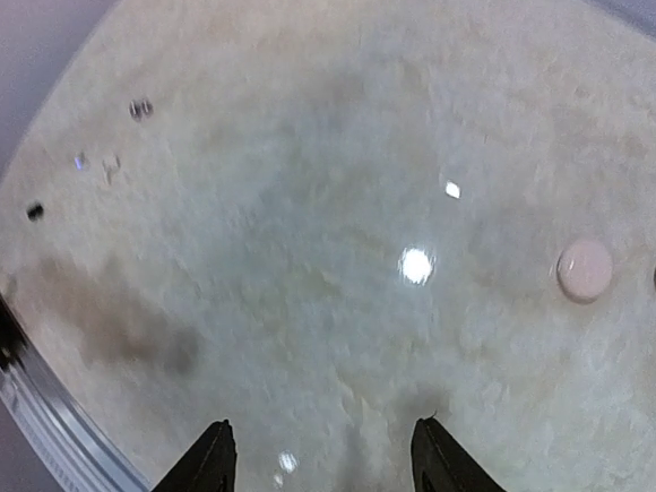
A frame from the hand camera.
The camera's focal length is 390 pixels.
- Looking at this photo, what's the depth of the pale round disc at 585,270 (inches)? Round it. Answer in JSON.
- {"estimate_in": 10}
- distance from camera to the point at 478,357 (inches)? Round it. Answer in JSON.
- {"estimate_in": 11}
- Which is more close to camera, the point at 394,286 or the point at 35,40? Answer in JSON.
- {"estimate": "point at 394,286"}
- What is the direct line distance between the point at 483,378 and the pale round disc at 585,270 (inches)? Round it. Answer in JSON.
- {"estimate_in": 5}
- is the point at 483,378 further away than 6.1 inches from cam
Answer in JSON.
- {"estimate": true}
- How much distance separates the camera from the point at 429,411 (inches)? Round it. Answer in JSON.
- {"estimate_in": 11}
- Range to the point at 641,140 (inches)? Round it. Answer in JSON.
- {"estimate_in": 11}
